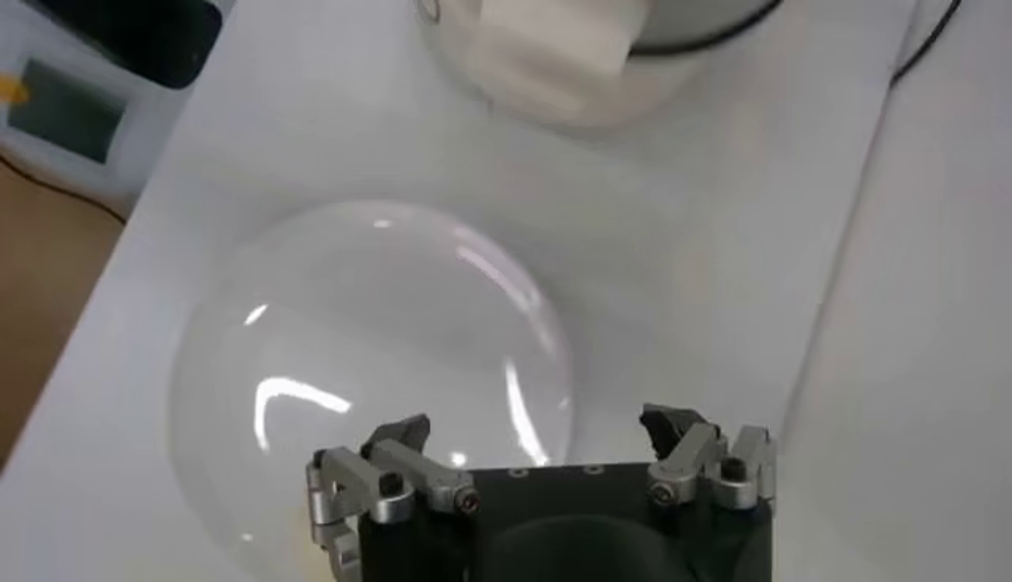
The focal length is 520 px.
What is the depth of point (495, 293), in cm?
44.1
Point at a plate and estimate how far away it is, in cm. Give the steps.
Location: (373, 320)
Edges: (173, 466), (535, 286)
Size in pixels = sqrt((535 - 173)**2 + (466 - 286)**2) = 404 px
Physical size ~ 31.8 cm
Distance from the camera = focal length * physical size / size in pixels = 520 * 31.8 / 404 = 40.9 cm
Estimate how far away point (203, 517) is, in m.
0.400
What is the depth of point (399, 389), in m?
0.434
